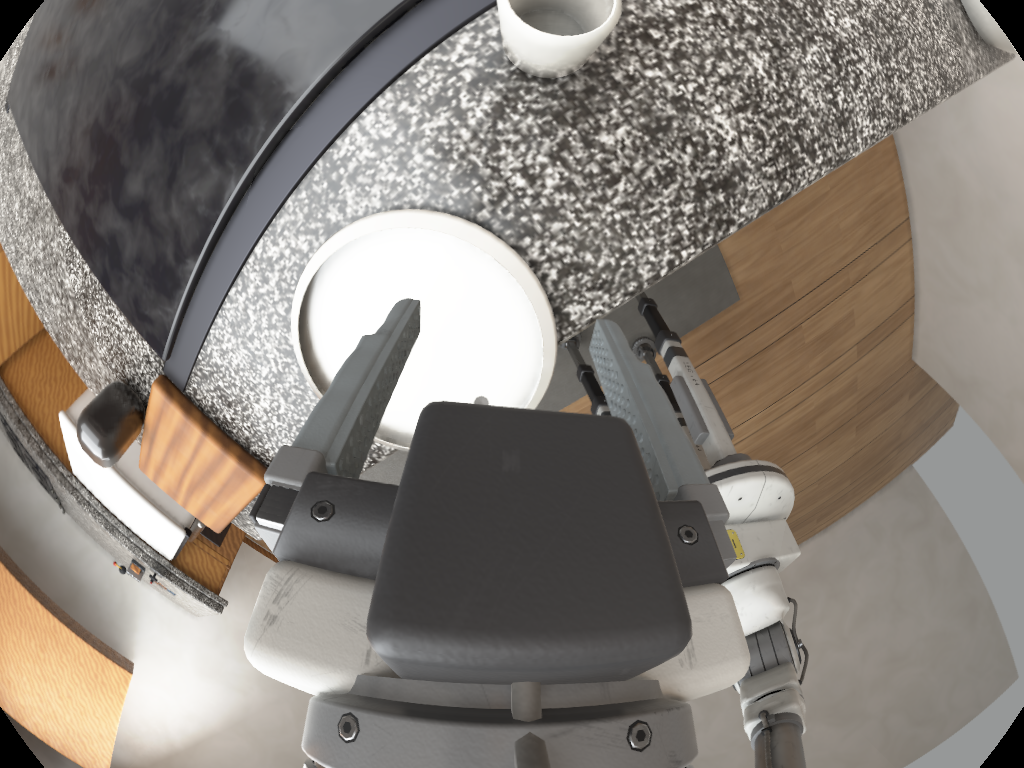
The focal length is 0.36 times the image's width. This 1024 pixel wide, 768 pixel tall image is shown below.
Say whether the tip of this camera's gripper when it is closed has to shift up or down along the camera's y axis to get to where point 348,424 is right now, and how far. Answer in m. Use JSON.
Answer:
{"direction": "down", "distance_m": 0.038}

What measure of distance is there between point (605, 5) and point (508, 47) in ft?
0.232

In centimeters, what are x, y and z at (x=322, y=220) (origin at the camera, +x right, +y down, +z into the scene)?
(-16.7, -14.4, 26.9)

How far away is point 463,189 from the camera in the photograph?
0.855 ft

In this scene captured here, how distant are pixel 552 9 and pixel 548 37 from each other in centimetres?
11.0

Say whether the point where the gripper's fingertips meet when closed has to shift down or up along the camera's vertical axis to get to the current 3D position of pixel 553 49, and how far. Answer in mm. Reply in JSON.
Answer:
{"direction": "up", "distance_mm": 155}

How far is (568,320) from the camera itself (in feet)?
1.075

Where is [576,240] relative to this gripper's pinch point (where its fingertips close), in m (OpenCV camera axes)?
(0.056, -0.092, 0.118)

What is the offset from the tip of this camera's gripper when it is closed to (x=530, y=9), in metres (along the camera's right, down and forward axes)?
(0.016, -0.252, 0.002)

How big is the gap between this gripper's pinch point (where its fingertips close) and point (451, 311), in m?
0.166

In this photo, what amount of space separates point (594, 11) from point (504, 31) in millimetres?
69

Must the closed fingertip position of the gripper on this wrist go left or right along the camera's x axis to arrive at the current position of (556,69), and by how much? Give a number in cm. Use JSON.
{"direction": "right", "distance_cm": 3.2}

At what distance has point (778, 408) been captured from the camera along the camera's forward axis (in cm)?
159.5

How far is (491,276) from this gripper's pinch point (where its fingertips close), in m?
0.150

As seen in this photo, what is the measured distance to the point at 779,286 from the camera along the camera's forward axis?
3.994 ft

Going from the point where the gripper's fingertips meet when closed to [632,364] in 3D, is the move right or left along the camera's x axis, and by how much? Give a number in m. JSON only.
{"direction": "right", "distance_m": 0.047}

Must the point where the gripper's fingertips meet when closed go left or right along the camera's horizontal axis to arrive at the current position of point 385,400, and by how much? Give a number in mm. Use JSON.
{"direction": "left", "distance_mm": 40}

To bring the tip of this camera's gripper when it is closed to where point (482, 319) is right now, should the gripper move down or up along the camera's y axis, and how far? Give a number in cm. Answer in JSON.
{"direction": "up", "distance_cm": 3.0}

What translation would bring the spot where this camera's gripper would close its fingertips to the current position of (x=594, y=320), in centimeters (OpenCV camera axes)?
(7.9, -3.2, 16.4)

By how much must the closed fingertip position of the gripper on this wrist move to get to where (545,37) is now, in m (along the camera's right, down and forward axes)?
(0.019, -0.152, -0.038)
